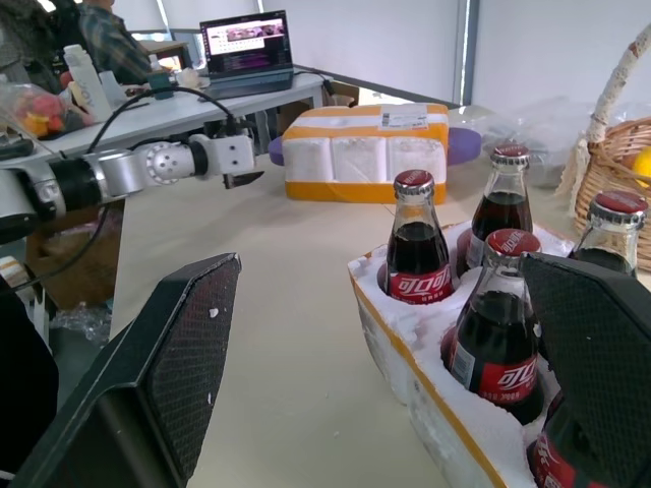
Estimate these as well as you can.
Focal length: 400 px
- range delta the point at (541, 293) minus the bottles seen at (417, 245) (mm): -199
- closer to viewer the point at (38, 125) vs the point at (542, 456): point at (542, 456)
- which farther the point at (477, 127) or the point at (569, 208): point at (477, 127)
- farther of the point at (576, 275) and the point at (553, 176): point at (553, 176)
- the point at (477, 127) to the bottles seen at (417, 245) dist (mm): 460
